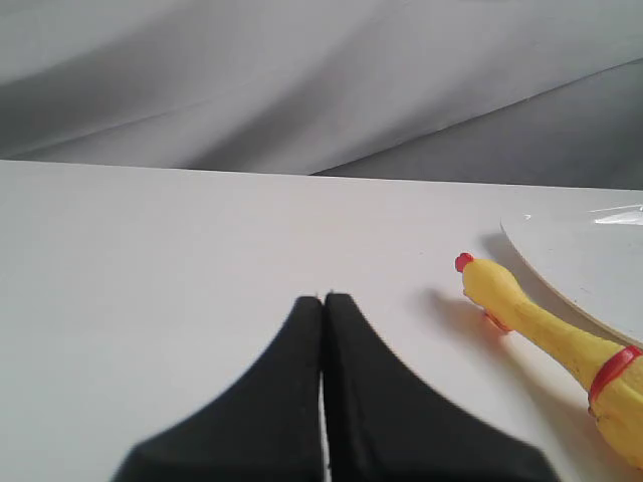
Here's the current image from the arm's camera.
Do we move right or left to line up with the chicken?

right

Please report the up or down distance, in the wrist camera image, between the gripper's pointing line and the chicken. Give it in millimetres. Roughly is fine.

down: 109

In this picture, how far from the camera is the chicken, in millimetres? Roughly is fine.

286

